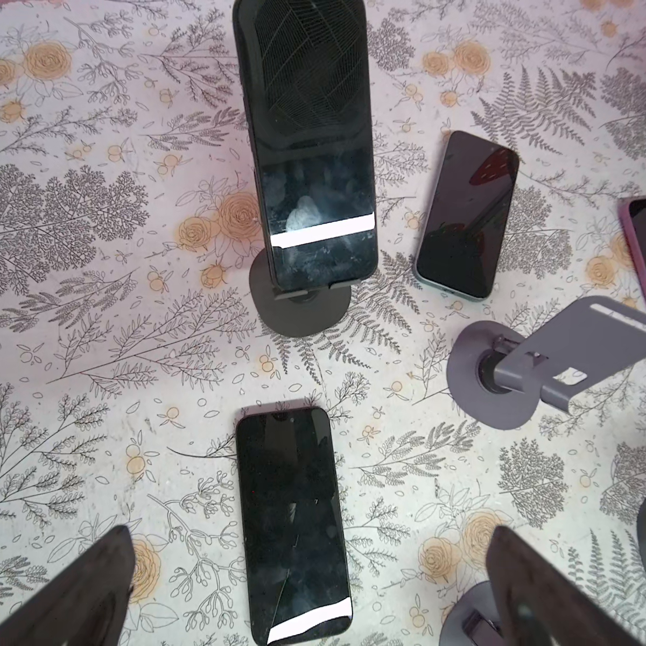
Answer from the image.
- Give the lateral move that would center the gripper on the round-based stand @ (304, 315). Reply in plain English.
- 0.9 centimetres to the left, more or less.
- How far forward must the end effector still travel before its fingertips draw even with the round-based stand @ (304, 315)? Reply in plain English.
- Still 20.4 centimetres.
